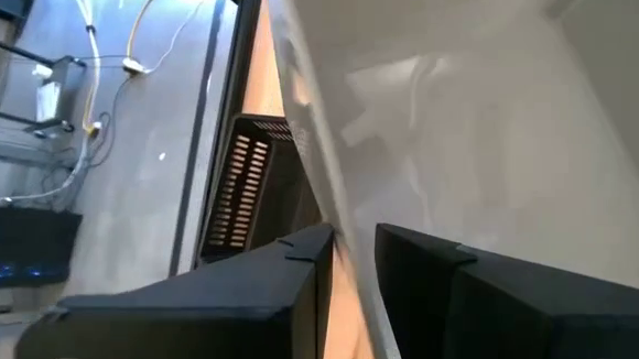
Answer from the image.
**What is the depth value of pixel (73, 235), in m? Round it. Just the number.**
2.54

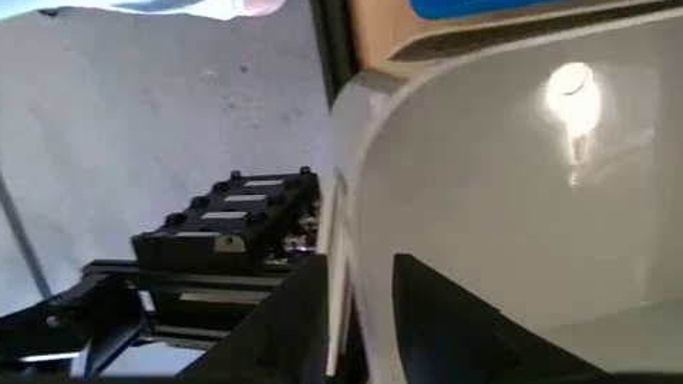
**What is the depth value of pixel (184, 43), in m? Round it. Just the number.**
1.31

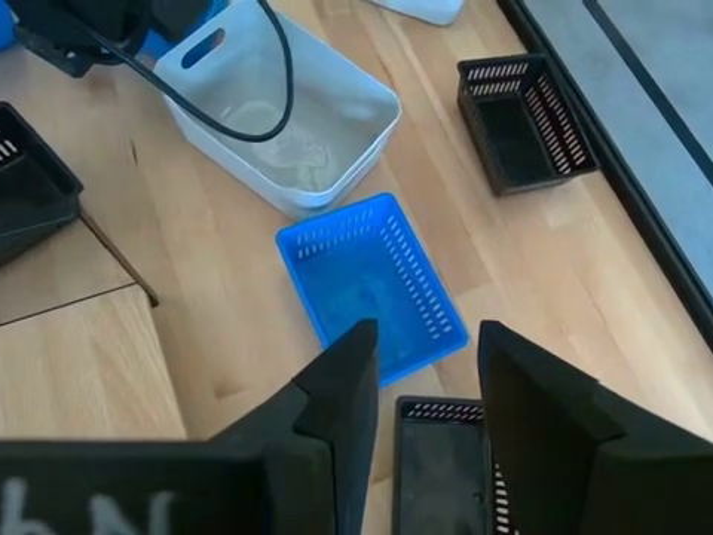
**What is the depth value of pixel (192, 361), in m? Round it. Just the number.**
0.41

